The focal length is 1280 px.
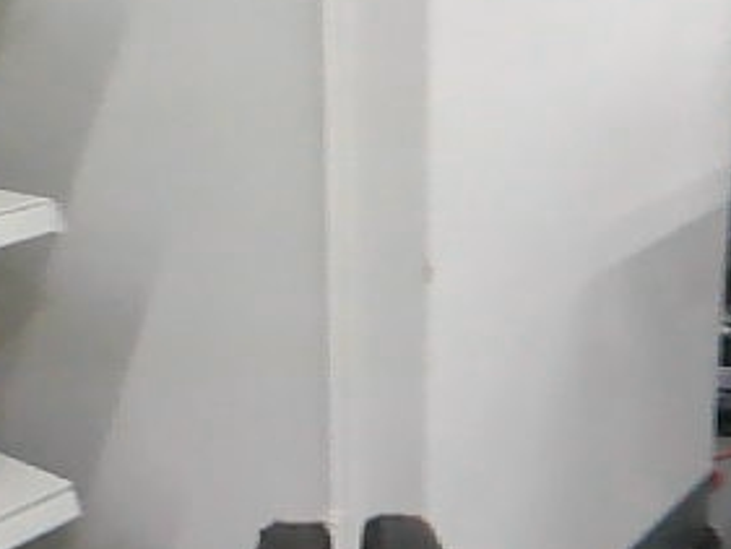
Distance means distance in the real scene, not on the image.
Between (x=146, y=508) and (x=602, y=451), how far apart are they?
604 millimetres

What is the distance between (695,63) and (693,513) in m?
0.721

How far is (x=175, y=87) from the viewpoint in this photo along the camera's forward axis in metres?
1.378

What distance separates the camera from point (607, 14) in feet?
5.094

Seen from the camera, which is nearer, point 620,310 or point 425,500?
point 425,500

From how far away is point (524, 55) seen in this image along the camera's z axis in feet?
4.591

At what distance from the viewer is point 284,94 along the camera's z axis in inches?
51.27

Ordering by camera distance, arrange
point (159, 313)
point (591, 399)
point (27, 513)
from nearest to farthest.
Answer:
point (27, 513)
point (159, 313)
point (591, 399)

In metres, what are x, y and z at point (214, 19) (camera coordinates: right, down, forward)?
(-0.155, -0.262, 1.323)

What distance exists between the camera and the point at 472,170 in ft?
4.400

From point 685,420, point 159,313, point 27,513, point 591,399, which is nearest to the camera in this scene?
point 27,513

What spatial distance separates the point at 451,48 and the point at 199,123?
0.286 metres

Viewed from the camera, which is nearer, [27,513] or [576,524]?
[27,513]

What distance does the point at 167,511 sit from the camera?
1.560 metres

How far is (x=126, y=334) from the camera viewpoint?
1.525 metres

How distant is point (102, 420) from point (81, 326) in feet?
0.397

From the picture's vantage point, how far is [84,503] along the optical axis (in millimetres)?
1637

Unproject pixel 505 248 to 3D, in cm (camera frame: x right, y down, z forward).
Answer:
(15.5, -2.9, 142.7)

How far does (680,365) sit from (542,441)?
1.443 ft

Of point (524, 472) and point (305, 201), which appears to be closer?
point (305, 201)

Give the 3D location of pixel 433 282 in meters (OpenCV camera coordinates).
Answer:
(0.068, 0.008, 1.306)

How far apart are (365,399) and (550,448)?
0.329m

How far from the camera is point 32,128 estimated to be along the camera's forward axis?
1524 millimetres
